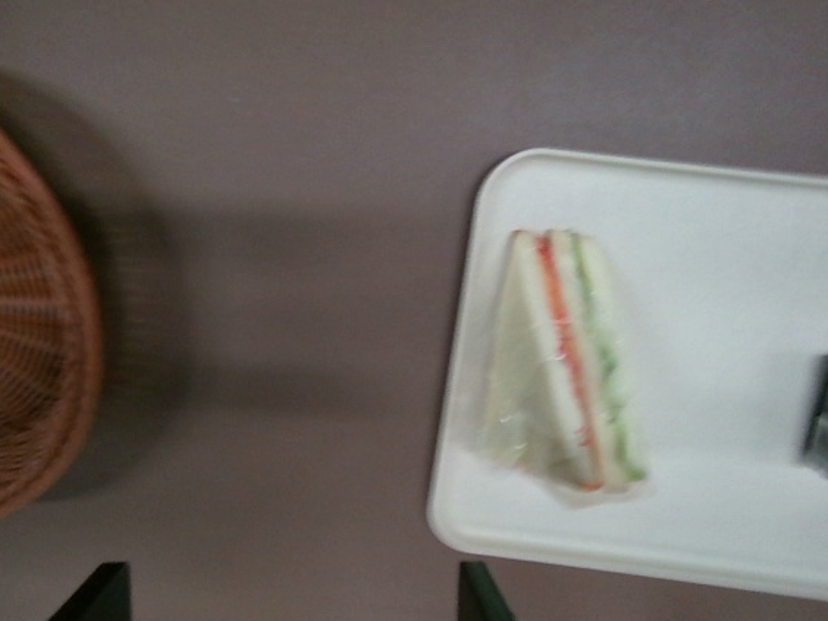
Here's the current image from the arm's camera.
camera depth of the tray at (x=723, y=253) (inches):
12.8
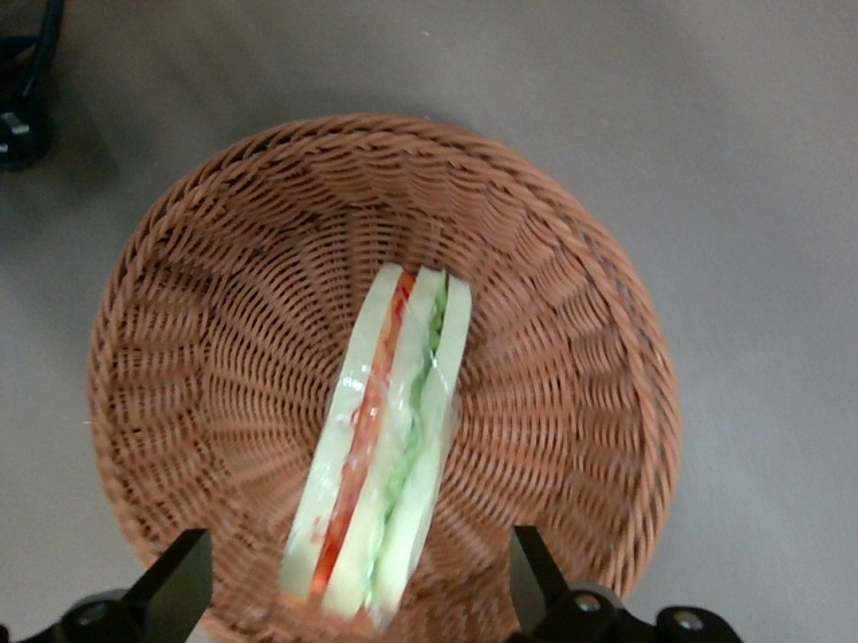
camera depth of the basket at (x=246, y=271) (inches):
11.4
